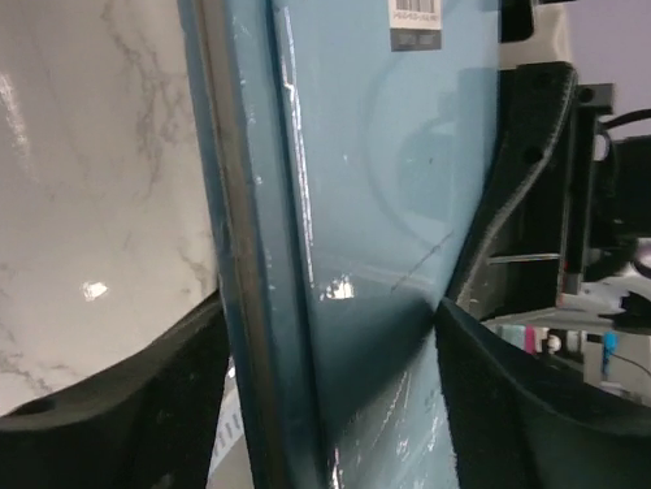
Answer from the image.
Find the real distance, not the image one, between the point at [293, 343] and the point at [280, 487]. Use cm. 3.1 cm
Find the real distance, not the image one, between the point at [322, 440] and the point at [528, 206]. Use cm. 14.0 cm
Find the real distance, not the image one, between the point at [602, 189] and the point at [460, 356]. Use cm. 19.3 cm
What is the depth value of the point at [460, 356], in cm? 11.6 cm
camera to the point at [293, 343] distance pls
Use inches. 3.9 in
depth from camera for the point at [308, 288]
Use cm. 9.9 cm
